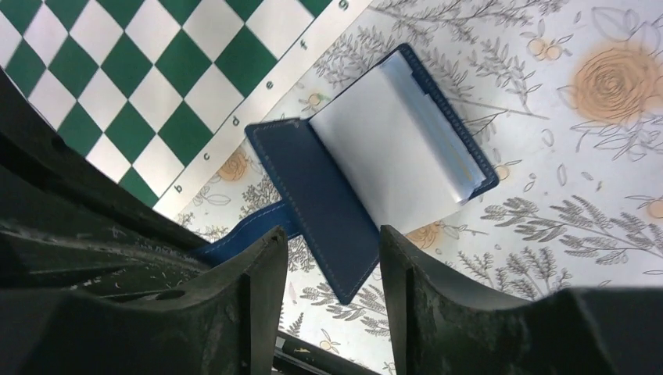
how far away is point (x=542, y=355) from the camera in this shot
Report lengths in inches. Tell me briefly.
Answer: Point (x=542, y=355) has a depth from the camera of 1.5 inches.
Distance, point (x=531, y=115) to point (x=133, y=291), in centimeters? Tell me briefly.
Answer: A string stretched from point (x=531, y=115) to point (x=133, y=291) would measure 23.3 centimeters.
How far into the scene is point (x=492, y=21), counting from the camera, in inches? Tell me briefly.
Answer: The z-distance from the camera to point (x=492, y=21) is 8.0 inches.
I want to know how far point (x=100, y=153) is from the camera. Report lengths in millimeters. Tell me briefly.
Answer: The range from the camera to point (x=100, y=153) is 283 millimeters.
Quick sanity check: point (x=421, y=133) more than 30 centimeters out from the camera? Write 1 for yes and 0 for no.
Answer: 0
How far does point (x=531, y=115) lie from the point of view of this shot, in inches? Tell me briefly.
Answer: From the lens, point (x=531, y=115) is about 8.1 inches away.
